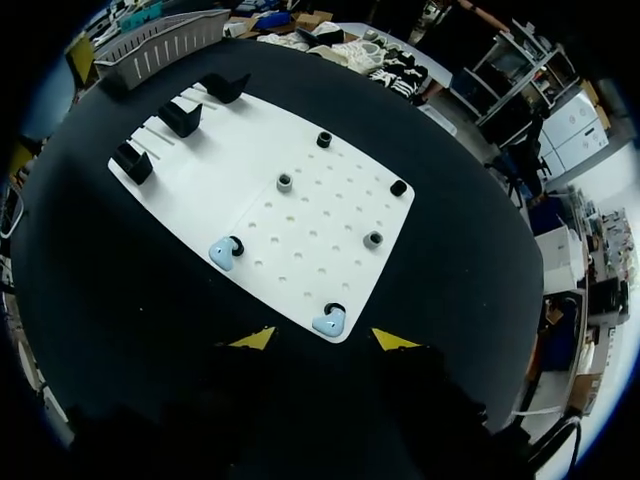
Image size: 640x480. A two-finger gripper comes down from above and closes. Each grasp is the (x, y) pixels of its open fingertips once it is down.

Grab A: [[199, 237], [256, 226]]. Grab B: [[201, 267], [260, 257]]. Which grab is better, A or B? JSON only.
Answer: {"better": "B", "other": "slips"}

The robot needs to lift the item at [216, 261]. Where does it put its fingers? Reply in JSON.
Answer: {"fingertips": [[204, 260], [255, 260]]}

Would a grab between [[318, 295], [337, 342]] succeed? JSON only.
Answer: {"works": true}

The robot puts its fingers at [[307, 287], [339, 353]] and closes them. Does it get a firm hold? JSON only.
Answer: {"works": true}

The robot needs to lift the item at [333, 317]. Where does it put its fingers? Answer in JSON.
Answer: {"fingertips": [[311, 297], [335, 345]]}

